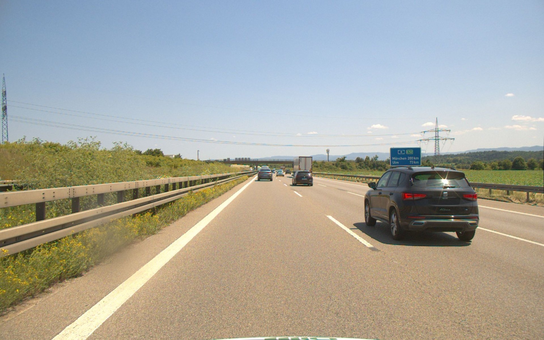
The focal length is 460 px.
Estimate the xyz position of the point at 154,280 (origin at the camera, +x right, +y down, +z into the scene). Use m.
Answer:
(-1.63, 1.45, 6.11)

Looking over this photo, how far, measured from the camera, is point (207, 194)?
20221mm

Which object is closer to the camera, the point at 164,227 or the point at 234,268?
the point at 234,268

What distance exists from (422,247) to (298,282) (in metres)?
3.47

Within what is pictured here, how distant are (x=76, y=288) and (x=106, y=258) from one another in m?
1.76

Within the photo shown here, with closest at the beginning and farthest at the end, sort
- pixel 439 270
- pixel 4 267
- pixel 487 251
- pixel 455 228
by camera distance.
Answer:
pixel 4 267 → pixel 439 270 → pixel 455 228 → pixel 487 251

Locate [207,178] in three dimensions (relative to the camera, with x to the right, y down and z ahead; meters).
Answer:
(-4.15, 0.66, 27.65)

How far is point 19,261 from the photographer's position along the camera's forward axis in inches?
206

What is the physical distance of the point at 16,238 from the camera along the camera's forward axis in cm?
570

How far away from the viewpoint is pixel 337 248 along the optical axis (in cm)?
898

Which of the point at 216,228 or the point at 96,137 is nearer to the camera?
the point at 216,228

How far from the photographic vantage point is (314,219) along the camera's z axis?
45.9 ft

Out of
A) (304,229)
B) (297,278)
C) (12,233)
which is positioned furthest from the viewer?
(304,229)

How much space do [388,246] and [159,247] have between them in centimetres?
452

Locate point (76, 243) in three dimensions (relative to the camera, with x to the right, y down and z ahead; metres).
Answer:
(-2.96, 1.07, 6.78)

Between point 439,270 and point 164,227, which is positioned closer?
point 439,270

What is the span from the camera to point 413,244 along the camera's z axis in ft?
29.8

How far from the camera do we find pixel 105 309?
4907 mm

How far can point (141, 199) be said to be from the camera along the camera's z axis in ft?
37.3

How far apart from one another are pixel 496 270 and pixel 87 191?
7.15 meters

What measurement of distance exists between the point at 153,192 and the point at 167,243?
535 centimetres

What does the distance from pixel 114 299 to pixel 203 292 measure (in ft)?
3.43

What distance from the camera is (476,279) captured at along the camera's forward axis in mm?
6456
